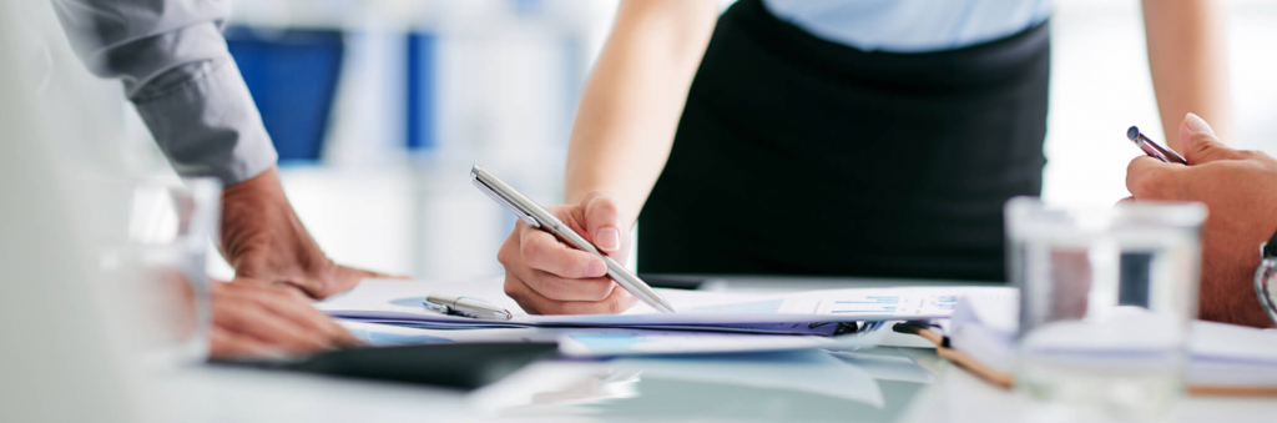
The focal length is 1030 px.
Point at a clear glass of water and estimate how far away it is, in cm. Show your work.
Pixel: (162, 266)
Edge pixels: (161, 367), (162, 180)
Apparent span = √((162 − 161)² + (367 − 180)²) = 187 px
Actual span ≈ 9.5 cm
Distance from the camera = focal length × actual span / apparent span = 1030 × 9.5 / 187 = 52.3 cm
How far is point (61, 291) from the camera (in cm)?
43.2
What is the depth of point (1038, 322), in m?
0.55
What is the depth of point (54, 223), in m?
0.43
